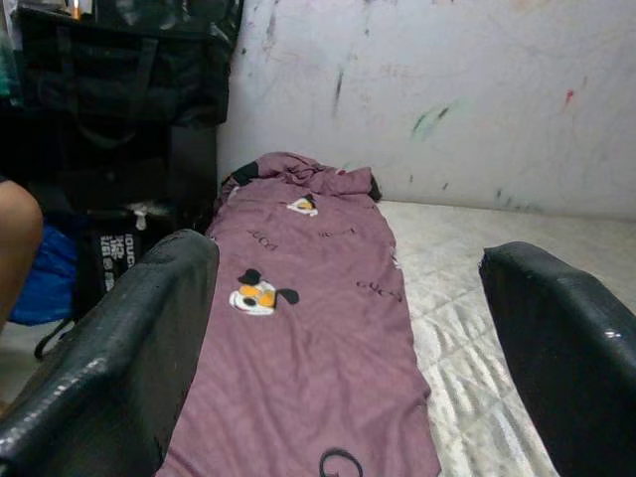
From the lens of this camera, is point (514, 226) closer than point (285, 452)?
No

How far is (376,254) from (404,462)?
1.716ft

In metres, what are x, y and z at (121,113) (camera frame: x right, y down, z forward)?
(-0.470, -0.300, 0.966)

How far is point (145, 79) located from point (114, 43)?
10.0cm

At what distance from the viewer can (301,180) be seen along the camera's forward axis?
131.8cm

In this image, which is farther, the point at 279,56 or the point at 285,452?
the point at 279,56

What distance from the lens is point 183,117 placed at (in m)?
1.002

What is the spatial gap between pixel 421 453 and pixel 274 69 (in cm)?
122.3

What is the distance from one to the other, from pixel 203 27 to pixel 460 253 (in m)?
1.028

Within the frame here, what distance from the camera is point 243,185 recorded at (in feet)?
4.326

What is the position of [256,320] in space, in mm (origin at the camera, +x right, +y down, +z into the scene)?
(-94, 132, 637)

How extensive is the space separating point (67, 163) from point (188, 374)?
4.041 feet

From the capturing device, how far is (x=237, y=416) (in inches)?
17.92

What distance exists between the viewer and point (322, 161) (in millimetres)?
1417

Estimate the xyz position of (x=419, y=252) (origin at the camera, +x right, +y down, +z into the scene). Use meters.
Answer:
(0.259, 0.039, 1.003)

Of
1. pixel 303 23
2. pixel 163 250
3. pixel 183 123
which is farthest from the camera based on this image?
pixel 303 23

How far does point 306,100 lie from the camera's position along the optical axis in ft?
4.435

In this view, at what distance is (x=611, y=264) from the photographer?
1.012 metres

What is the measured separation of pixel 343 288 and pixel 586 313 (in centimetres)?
68.4

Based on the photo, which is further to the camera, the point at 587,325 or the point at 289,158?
the point at 289,158

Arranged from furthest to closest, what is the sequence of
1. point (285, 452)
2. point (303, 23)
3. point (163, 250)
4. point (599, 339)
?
1. point (303, 23)
2. point (285, 452)
3. point (163, 250)
4. point (599, 339)

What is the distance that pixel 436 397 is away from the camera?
543 mm

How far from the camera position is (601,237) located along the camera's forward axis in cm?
121.3
